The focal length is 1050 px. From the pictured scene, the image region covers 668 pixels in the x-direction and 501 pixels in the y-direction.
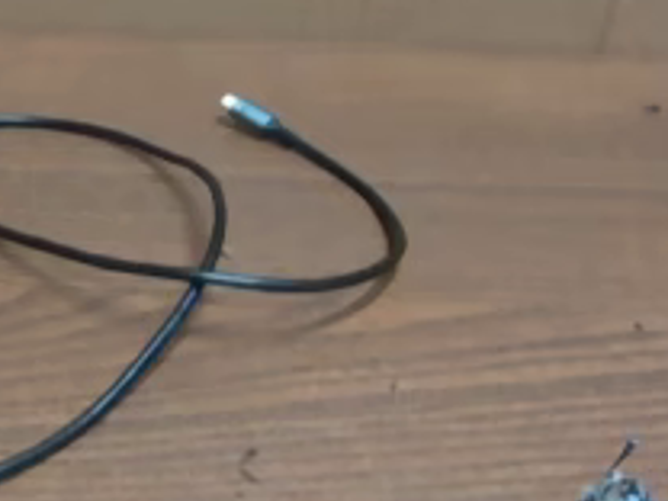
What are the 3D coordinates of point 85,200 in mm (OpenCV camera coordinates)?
(-108, -21, 445)

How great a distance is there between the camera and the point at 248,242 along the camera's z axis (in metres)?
0.441

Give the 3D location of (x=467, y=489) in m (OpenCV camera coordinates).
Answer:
(0.039, 0.074, 0.348)

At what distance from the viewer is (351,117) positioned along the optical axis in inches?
21.64

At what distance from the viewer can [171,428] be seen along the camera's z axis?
0.344 m

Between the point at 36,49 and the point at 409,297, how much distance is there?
0.267 m

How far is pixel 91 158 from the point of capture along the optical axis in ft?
1.558

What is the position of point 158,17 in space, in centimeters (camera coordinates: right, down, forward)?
(-10.2, -13.7, 60.4)

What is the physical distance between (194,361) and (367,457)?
6.8 centimetres

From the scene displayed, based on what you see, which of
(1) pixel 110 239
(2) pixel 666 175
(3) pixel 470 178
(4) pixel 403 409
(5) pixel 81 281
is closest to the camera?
(4) pixel 403 409

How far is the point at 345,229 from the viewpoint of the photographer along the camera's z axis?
0.460 m

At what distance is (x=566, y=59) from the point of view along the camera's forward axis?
0.655m

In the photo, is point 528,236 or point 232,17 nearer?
point 528,236

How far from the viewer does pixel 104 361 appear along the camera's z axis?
364mm

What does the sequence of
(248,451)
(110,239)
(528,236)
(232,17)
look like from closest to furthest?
1. (248,451)
2. (110,239)
3. (528,236)
4. (232,17)

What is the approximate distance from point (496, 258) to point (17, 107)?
23.8 cm

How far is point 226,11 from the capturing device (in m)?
0.611

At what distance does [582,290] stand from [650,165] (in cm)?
12.7

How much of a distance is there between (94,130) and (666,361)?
263 mm

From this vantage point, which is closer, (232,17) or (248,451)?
(248,451)

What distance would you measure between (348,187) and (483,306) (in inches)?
3.62

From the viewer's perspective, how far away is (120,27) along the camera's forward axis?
602 millimetres

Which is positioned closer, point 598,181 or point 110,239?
point 110,239
